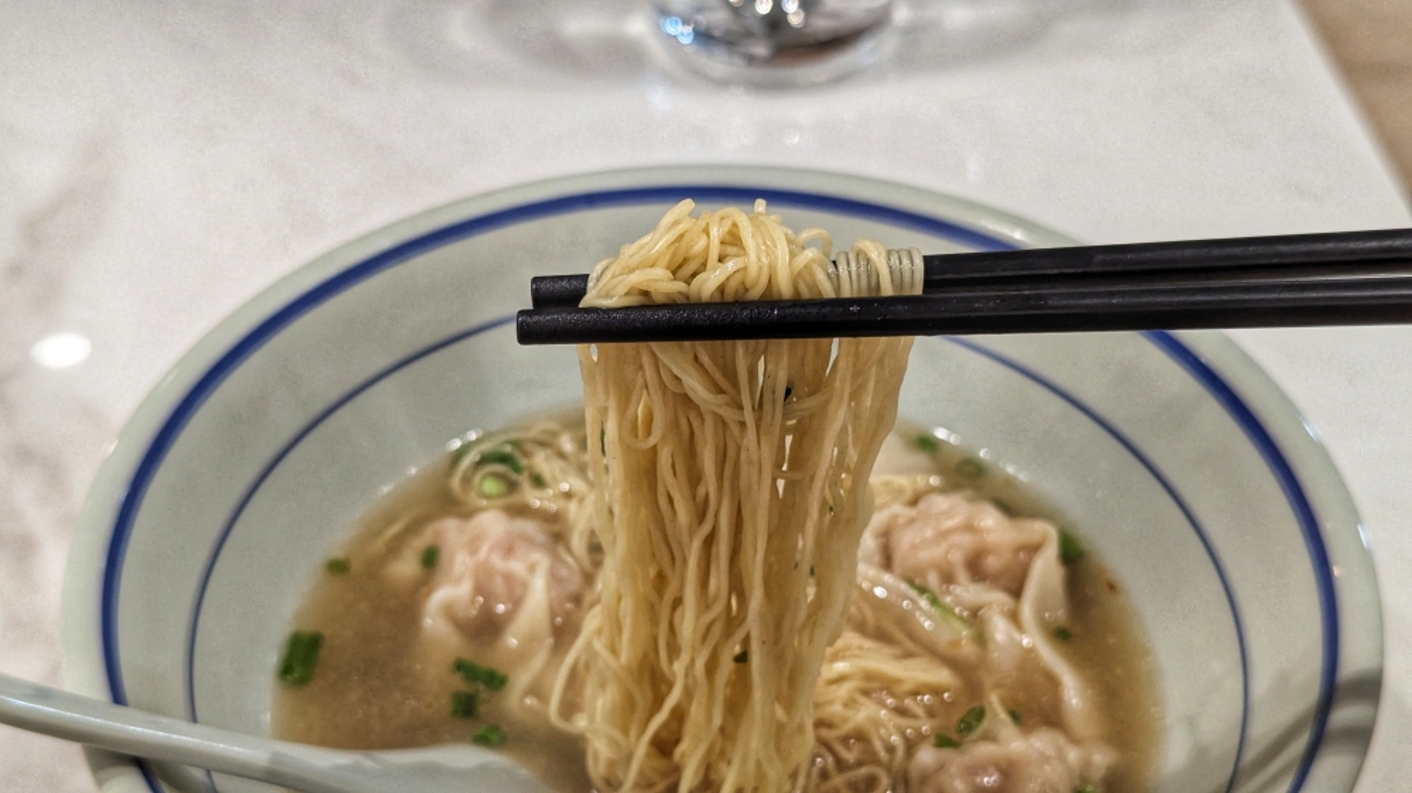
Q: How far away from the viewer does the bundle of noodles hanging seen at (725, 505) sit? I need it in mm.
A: 171 mm
